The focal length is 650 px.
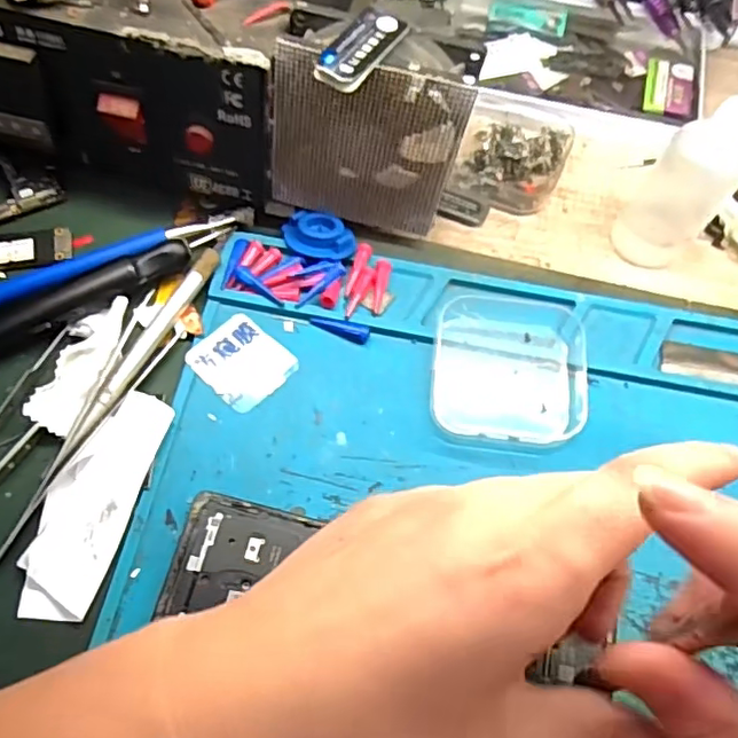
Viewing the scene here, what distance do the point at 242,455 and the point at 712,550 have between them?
0.180 m

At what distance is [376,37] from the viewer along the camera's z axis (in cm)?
26.6

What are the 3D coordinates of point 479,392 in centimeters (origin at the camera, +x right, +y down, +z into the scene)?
(4.6, 1.2, 29.2)

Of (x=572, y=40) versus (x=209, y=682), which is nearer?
(x=209, y=682)

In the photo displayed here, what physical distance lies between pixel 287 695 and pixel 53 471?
0.153 meters

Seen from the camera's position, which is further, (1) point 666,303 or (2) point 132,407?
(1) point 666,303

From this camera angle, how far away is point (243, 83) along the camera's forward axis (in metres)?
0.270

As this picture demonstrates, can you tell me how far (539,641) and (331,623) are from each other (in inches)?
1.93

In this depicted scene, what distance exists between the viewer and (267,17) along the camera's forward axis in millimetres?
274

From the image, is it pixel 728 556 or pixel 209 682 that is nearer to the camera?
pixel 728 556

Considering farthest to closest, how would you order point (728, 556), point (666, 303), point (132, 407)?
1. point (666, 303)
2. point (132, 407)
3. point (728, 556)

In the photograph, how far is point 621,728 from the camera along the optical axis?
0.170m

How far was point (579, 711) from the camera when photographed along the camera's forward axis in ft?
0.559

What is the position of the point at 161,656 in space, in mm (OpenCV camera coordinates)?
(-54, 75, 158)

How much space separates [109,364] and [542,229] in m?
0.224

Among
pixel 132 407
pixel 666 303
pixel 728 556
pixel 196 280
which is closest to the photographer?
pixel 728 556

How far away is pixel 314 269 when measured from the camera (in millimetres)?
311

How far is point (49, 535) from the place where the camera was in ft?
0.776

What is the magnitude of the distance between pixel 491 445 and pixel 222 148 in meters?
0.174

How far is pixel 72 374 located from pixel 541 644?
0.208 meters

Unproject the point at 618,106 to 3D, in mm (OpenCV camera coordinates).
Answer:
(134, -142, 400)

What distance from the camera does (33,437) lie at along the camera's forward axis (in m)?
0.254

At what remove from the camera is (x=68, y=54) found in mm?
270
